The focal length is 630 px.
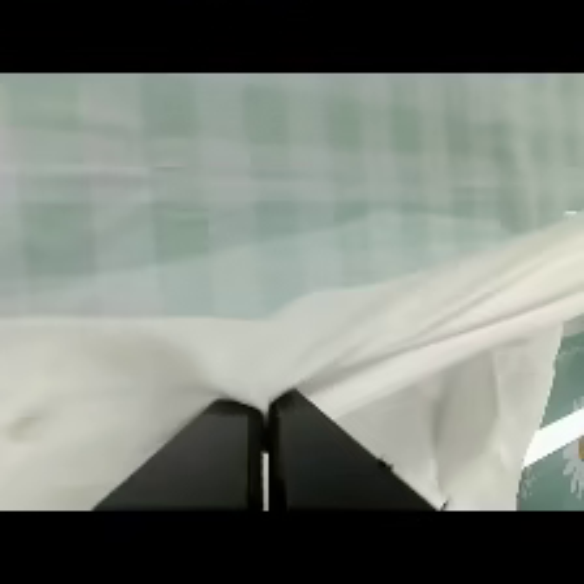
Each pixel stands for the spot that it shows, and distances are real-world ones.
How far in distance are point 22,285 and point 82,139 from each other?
0.278ft

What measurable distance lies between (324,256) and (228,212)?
84 mm

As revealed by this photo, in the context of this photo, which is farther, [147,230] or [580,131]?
[580,131]

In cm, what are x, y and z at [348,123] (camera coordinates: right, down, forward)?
(5.6, -13.1, 45.8)

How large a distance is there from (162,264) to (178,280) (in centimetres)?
1.3

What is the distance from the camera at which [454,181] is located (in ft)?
1.744

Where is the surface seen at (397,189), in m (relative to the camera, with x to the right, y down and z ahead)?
(0.098, -0.088, 0.487)

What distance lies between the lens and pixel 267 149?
1.345 ft

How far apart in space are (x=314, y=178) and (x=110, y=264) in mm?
163

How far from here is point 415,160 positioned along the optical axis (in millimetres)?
502

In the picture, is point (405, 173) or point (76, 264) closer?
point (76, 264)

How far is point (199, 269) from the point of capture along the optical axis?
374 mm

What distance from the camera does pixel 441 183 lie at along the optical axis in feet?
1.711

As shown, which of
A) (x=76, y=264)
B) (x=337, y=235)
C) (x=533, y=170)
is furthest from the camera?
(x=533, y=170)

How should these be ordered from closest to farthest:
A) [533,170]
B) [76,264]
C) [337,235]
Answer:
[76,264]
[337,235]
[533,170]

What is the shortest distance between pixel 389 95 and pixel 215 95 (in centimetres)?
16.5

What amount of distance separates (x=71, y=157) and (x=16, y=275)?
0.227ft

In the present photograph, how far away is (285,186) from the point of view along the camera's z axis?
1.373 feet

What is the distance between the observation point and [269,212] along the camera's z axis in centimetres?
40.9

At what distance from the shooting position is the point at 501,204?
574 mm

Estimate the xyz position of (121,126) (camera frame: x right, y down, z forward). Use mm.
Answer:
(-84, -98, 347)

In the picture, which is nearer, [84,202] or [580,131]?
[84,202]

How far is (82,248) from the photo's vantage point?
33.0cm
